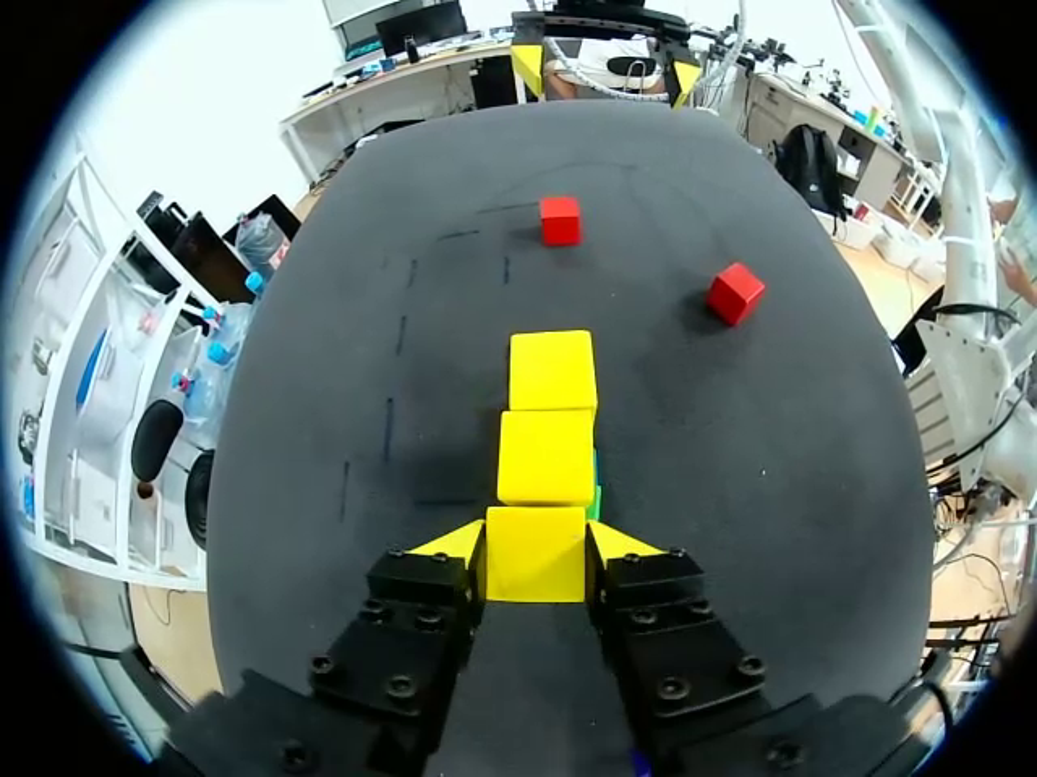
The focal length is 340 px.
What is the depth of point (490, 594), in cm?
9.5
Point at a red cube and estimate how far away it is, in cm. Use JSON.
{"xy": [736, 292], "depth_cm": 19.9}
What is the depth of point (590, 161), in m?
0.329
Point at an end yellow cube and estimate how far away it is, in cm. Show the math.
Pixel: (553, 363)
Edges: (509, 370), (593, 370)
Size in pixels = 593 - 509 = 84 px
True size ≈ 3.0 cm
Depth = focal length · true size / size in pixels = 340 · 3.0 / 84 = 12.1 cm
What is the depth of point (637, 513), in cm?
18.0
